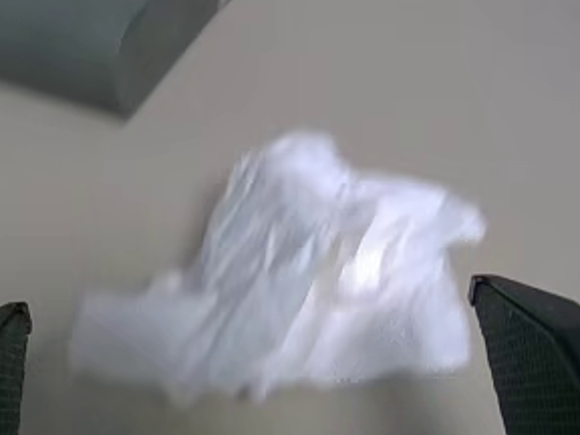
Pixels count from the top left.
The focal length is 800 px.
How far does the camera sit from the crumpled tissue at (284,291)?
1) 7 inches 2) 4 inches
1
How far does the camera sit from pixel (321,276)?
1) 7 inches 2) 3 inches 3) 5 inches
1
How far does the camera sit from pixel (83,156)?
1) 5 inches 2) 16 inches 3) 9 inches 4) 2 inches
3
How far does the camera sit from pixel (556,27)?
1) 18 inches 2) 6 inches 3) 4 inches 4) 11 inches
4
How far does the camera sit from pixel (139,77)?
1) 16 inches 2) 27 inches 3) 9 inches
3
How far does the camera sit from pixel (425,89)?
1) 6 inches 2) 16 inches 3) 27 inches 4) 10 inches
4
What is the distance between the camera and pixel (554,409)?
1) 4 inches 2) 3 inches 3) 2 inches 4) 1 inch
1
